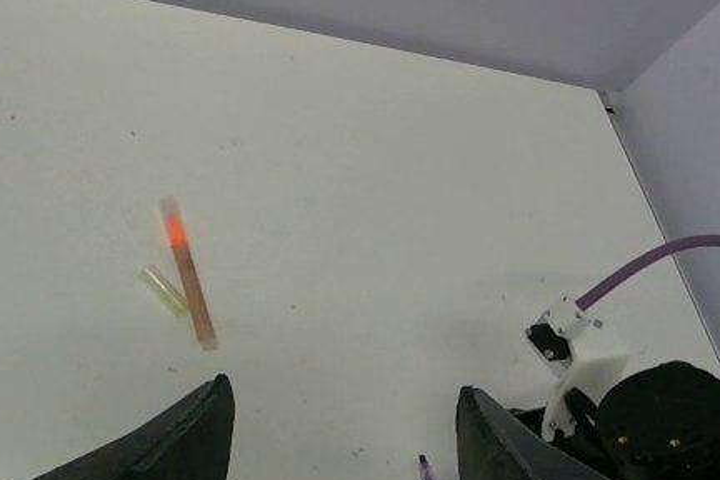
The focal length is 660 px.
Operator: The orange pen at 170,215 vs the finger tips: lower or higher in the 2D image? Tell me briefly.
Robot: In the 2D image, the orange pen at 170,215 appears higher than the finger tips.
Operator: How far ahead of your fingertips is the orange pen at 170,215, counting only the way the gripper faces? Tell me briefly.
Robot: To be level with the orange pen at 170,215, the gripper must still advance 288 millimetres.
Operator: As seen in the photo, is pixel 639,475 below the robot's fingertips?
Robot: Yes.
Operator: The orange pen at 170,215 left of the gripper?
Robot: Yes
